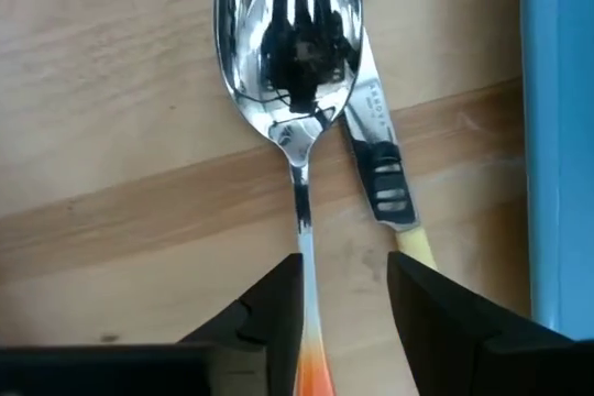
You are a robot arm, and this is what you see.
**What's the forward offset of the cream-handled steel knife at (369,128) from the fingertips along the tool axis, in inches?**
1.0

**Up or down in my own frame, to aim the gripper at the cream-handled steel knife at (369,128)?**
up

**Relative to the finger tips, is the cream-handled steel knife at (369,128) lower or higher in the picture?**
higher

